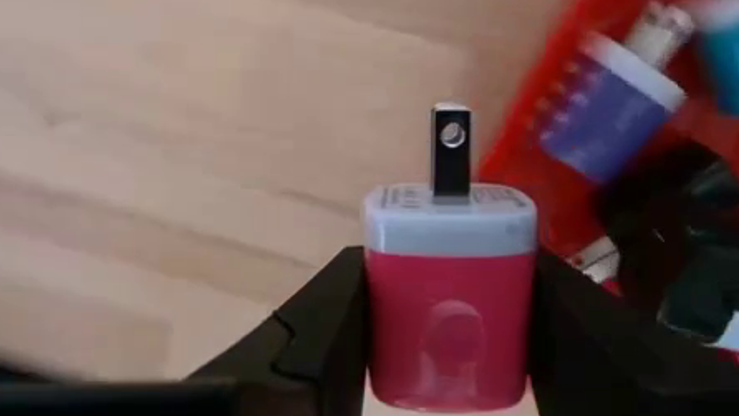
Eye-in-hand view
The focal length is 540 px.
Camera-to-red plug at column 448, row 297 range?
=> approximately 0.084 m
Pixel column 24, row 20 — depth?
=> approximately 0.194 m
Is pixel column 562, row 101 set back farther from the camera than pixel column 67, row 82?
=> no
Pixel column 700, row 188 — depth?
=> approximately 0.143 m
